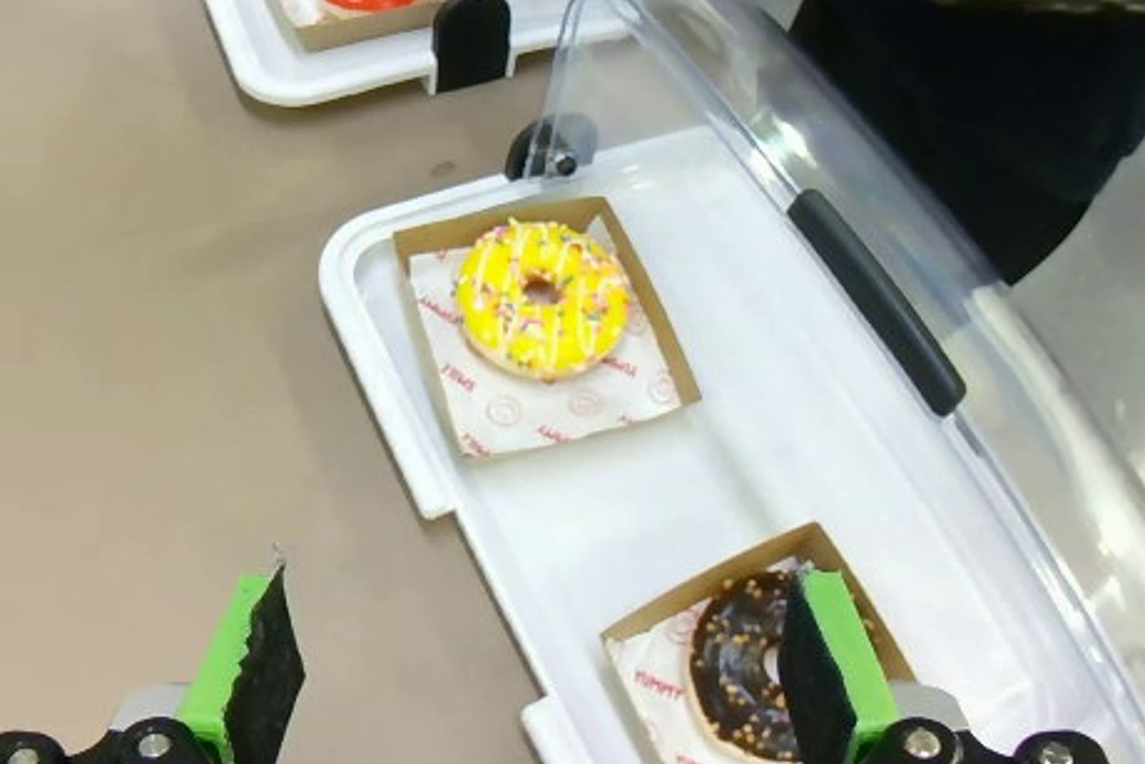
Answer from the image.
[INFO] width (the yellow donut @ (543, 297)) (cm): 9.2
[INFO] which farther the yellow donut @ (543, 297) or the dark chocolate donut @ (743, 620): yellow donut
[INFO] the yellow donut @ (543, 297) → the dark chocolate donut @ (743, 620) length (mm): 197
